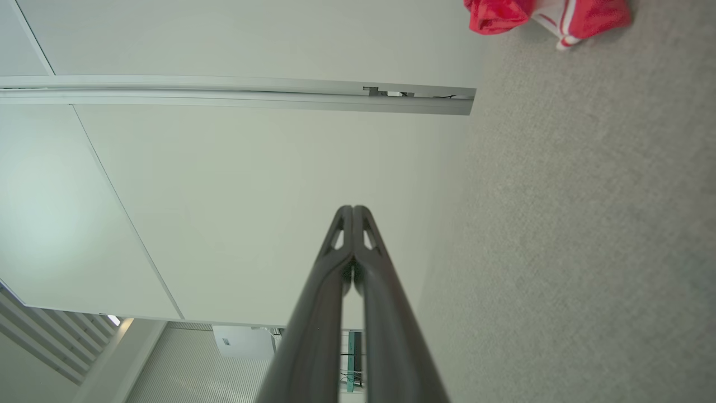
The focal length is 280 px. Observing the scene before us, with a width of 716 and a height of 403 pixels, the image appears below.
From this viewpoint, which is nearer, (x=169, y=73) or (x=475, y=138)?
(x=475, y=138)

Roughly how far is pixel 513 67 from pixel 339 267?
0.889ft

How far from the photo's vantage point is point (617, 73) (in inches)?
5.64

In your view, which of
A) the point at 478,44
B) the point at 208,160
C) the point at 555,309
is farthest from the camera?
the point at 208,160

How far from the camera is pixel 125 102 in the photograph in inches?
25.84

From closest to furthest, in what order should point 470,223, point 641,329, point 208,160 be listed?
1. point 641,329
2. point 470,223
3. point 208,160

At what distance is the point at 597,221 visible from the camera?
153 mm

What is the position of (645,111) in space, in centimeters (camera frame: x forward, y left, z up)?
(12.8, -14.1, 4.2)

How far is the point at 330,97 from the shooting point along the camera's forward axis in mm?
654

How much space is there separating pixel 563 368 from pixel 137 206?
3.531 feet

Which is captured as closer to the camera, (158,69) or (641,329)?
(641,329)

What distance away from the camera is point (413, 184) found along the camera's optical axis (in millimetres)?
789

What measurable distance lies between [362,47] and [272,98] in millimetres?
237

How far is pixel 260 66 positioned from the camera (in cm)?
61.0

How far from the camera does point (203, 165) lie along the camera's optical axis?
2.499 ft

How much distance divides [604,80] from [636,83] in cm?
2.1

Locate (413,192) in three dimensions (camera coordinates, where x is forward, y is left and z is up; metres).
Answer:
(0.804, -0.162, 0.014)

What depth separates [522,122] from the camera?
23.1 centimetres

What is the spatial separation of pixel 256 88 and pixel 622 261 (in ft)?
2.261

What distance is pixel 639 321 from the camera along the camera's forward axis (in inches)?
5.01

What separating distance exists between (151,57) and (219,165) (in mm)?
288

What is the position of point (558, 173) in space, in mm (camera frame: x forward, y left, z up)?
(185, -137, 16)

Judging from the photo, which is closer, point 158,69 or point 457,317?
point 457,317
